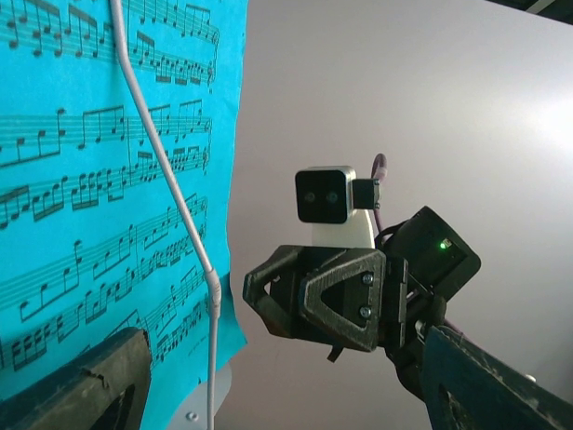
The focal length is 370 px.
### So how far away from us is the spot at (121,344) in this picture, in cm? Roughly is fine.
Close to 8 cm.

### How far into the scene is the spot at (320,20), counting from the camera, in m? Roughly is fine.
Around 0.59 m.

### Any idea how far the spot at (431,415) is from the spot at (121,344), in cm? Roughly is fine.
Around 7 cm.

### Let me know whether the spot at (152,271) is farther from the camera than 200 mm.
no

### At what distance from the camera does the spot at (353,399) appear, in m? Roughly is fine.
The depth is 0.71 m.

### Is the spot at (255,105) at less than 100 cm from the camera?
yes

